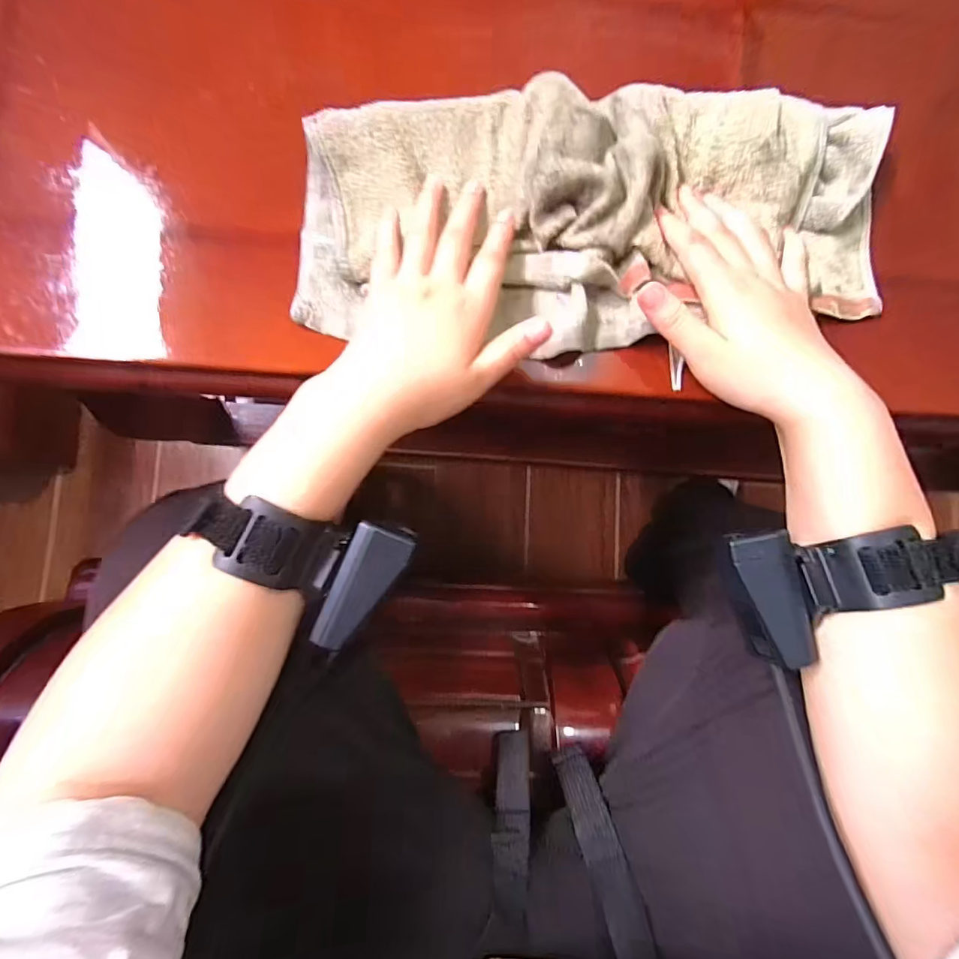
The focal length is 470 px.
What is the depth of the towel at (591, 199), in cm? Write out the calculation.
Endpoints: (303, 198), (869, 236)
Actual size ≈ 34.1 cm
Size in the image = sqrt((869 - 303)^2 + (236 - 198)^2) = 567 px
Distance = focal length * actual size / size in the image = 470 * 34.1 / 567 = 28.3 cm
